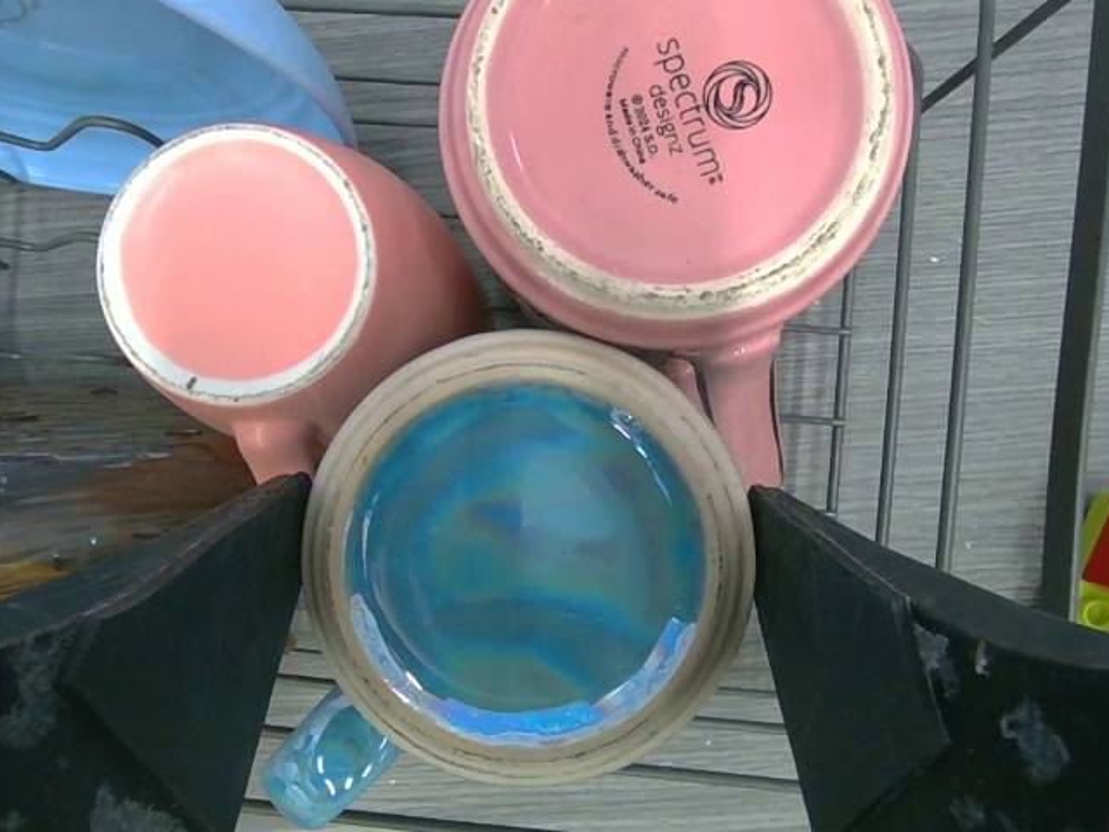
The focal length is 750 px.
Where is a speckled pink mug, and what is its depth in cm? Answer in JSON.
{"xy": [286, 278], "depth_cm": 15.1}
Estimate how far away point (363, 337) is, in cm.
15.4
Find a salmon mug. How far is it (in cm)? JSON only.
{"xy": [678, 130], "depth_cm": 13.7}
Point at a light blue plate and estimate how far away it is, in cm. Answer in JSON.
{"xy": [11, 65], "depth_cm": 20.9}
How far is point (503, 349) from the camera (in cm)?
13.2
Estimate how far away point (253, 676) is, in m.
0.123
